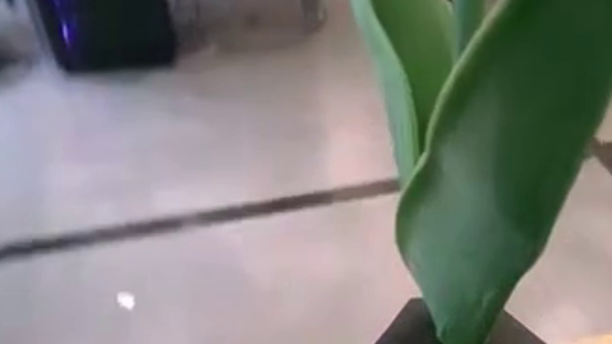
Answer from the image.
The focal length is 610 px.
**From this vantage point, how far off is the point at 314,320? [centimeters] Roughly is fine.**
Depth: 158 cm.

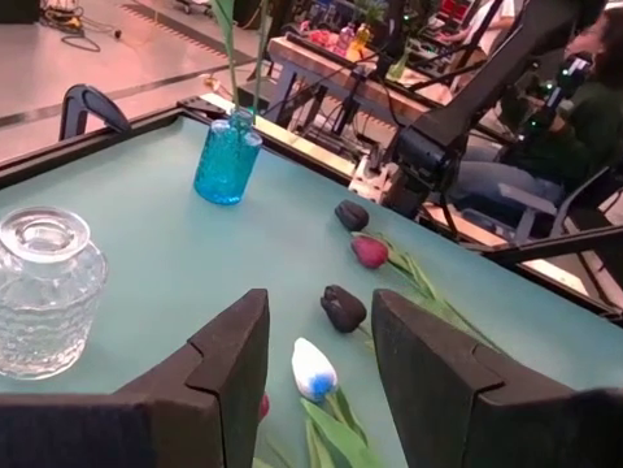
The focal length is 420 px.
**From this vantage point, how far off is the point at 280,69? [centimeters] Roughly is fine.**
Depth: 168 cm.

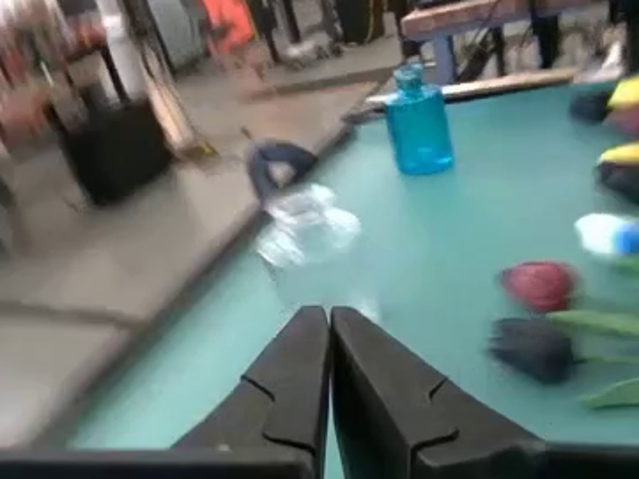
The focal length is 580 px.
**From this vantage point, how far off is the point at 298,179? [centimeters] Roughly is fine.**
Depth: 69 cm.

